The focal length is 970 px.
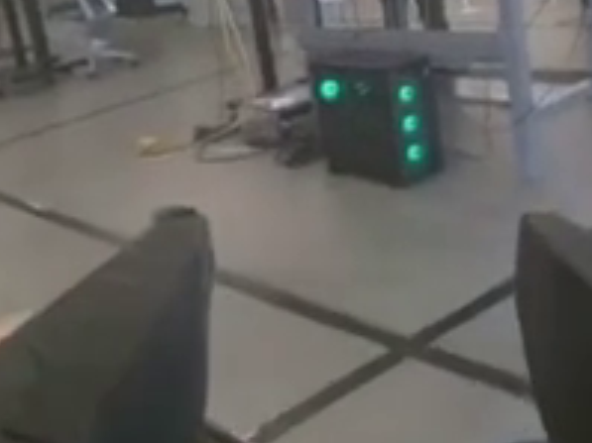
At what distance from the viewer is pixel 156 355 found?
0.08 metres

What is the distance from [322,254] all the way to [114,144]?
202.7cm

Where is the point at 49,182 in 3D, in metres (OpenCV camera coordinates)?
(-1.177, -0.192, 4.599)

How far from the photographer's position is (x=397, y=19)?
4.03 m

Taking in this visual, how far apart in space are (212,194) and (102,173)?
2.468 feet

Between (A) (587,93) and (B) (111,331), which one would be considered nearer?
(B) (111,331)

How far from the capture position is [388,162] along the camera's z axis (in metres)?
3.82

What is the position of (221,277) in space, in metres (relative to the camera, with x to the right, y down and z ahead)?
(-0.250, 0.182, 3.301)

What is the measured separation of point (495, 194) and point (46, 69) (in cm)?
330.1

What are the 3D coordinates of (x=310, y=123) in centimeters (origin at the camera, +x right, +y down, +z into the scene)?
(6.9, -45.8, 441.1)

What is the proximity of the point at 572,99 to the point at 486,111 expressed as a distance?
0.36 meters

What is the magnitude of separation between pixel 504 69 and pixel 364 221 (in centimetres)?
77.8

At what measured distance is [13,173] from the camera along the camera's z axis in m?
4.80

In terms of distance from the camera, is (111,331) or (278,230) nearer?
(111,331)

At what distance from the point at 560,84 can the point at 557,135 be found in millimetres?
244

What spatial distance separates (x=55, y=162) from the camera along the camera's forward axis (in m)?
4.90

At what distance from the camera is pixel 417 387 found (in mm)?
2454

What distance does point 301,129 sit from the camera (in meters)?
4.42

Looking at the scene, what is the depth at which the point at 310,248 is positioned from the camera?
3.41 metres

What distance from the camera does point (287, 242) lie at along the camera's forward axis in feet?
11.50
